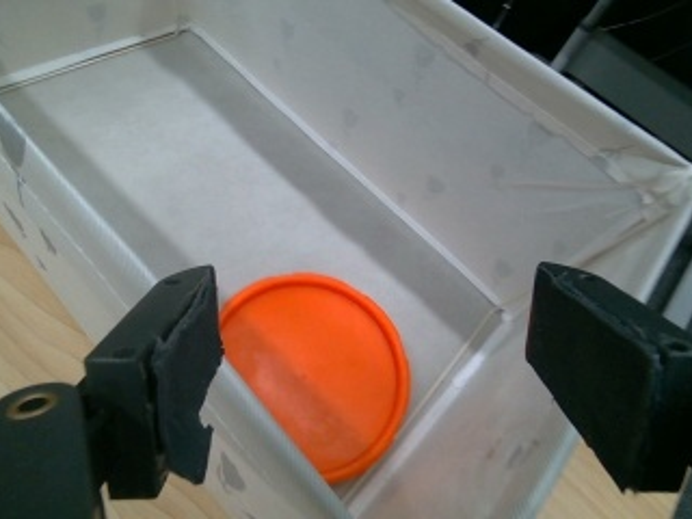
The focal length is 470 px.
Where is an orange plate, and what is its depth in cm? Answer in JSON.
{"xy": [310, 336], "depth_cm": 36.0}
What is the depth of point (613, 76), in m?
1.450
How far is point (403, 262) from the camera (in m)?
0.422
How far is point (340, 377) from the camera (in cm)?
34.9
